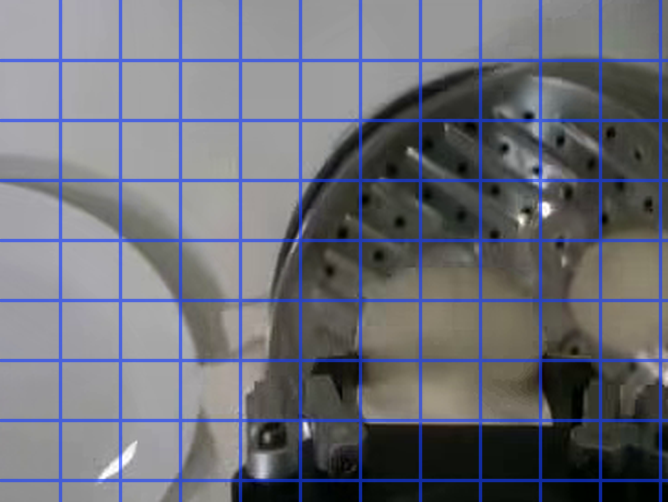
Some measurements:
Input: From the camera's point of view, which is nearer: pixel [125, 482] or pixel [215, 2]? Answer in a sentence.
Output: Checking pixel [125, 482] against pixel [215, 2], the one with less depth is pixel [215, 2].
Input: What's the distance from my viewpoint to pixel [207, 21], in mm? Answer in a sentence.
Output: Measured from the camera, pixel [207, 21] is 452 millimetres away.
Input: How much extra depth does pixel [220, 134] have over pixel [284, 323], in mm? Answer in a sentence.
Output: Measured from the camera, pixel [220, 134] sits behind pixel [284, 323] by 138 millimetres.
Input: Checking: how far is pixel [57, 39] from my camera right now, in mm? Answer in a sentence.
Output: The range from the camera to pixel [57, 39] is 451 millimetres.
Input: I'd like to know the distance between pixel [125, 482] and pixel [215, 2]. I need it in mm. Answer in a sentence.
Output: The segment joining pixel [125, 482] and pixel [215, 2] has a length of 385 millimetres.
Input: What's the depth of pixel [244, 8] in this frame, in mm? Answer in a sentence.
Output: From the viewpoint of this photo, pixel [244, 8] is 451 millimetres away.
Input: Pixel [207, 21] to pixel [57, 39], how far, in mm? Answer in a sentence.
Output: The 3D distance between pixel [207, 21] and pixel [57, 39] comes to 104 millimetres.
